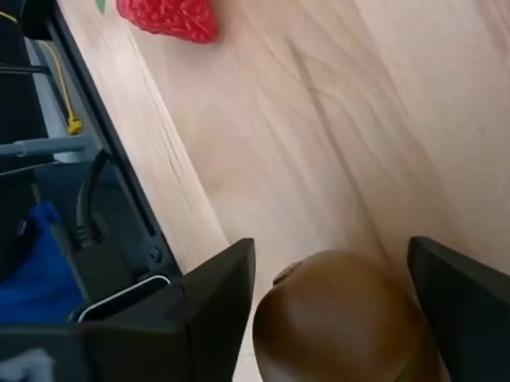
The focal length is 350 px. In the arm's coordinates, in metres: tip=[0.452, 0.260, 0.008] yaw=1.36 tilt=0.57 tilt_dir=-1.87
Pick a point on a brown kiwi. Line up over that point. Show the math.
Brown kiwi: pixel (342, 332)
Where the gripper would land: (332, 251)
Offset right in the image ≈ 0.015 m
Offset up in the image ≈ -0.008 m
Image right, in the arm's axes = (cos(yaw), sin(yaw)) = (cos(1.36), sin(1.36)) = (0.209, 0.978)
Image up, in the arm's axes = (-sin(yaw), cos(yaw)) = (-0.978, 0.209)
Move = offset right × image right + offset up × image up = 0.015 × (0.209, 0.978) + (-0.008) × (-0.978, 0.209) = (0.011, 0.013) m
Target = tip + move = (0.452, 0.260) + (0.011, 0.013) = (0.463, 0.273) m
Distance to move = √(0.011² + 0.013²) = 0.017 m
Lined up to begin with (within 0.02 m)? 0.017 < 0.02, so yes
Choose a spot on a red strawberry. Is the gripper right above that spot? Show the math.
Red strawberry: pixel (182, 19)
Where the gripper would land: (332, 251)
Offset right in the image ≈ -0.059 m
Offset up in the image ≈ 0.071 m
Image right, in the arm's axes = (cos(yaw), sin(yaw)) = (cos(1.36), sin(1.36)) = (0.209, 0.978)
Image up, in the arm's axes = (-sin(yaw), cos(yaw)) = (-0.978, 0.209)
Move = offset right × image right + offset up × image up = -0.059 × (0.209, 0.978) + 0.071 × (-0.978, 0.209) = (-0.082, -0.043) m
Target = tip + move = (0.452, 0.260) + (-0.082, -0.043) = (0.370, 0.217) m
Distance to move = √((-0.082)² + (-0.043)²) = 0.093 m
Lined up (within 0.02 m)? 0.093 ≥ 0.02, so no
